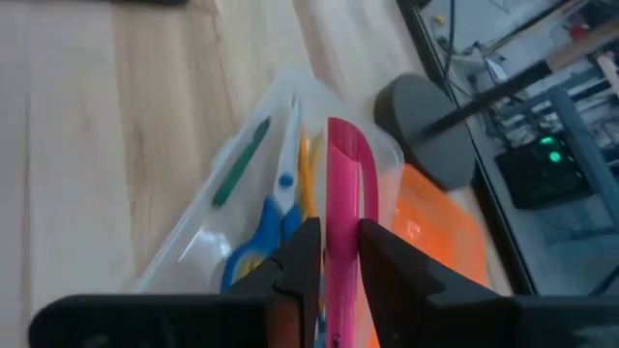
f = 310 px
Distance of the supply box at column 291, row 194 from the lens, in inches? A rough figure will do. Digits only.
9
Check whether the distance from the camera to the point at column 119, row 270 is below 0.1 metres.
no
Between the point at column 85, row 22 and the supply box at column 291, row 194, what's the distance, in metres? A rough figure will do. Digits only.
0.18
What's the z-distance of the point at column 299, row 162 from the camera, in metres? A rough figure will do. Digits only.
0.24
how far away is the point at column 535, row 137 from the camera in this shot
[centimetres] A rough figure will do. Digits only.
253
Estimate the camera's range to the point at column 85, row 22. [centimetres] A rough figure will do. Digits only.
21
